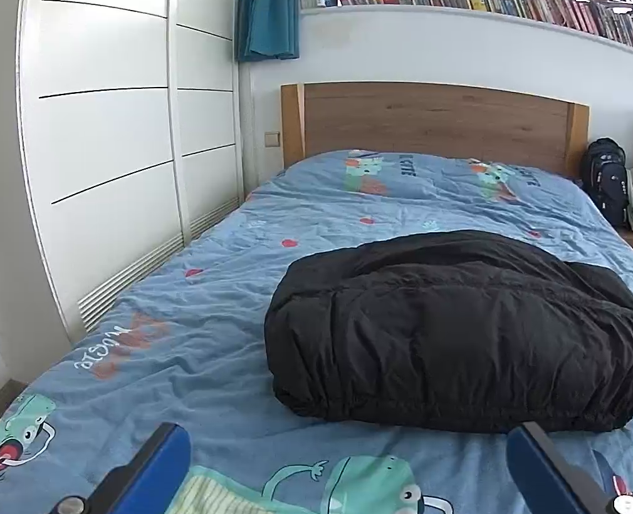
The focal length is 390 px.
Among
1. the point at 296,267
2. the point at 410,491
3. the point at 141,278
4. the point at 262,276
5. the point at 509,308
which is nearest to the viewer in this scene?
the point at 410,491

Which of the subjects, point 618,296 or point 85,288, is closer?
point 618,296

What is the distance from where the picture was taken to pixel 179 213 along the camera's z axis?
5.051 ft

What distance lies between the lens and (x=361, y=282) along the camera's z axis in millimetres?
522

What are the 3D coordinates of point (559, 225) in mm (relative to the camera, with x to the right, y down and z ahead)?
(833, -139, 1147)

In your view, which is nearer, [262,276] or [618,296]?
[618,296]

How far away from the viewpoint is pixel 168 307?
74.5cm

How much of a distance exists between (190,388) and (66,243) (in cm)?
71.6

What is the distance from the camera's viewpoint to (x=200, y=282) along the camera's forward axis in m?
0.855

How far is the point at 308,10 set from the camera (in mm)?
1772

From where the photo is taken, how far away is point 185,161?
1558 mm

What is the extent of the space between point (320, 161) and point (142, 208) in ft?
2.676

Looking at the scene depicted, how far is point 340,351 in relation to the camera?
421mm

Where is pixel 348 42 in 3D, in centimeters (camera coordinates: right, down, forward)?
(14.2, -113.2, 178.9)

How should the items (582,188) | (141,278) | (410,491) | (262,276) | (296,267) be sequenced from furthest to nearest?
1. (582,188)
2. (141,278)
3. (262,276)
4. (296,267)
5. (410,491)

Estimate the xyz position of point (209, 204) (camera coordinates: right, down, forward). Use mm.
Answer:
(-513, -260, 1790)

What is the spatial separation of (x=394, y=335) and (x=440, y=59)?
5.801 ft

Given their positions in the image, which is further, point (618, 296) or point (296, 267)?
point (296, 267)

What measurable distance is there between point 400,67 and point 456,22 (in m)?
0.396

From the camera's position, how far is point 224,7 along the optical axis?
169.3 centimetres

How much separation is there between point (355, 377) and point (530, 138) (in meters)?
1.788

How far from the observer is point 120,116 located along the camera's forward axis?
111.5 centimetres

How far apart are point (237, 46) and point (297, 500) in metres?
2.109
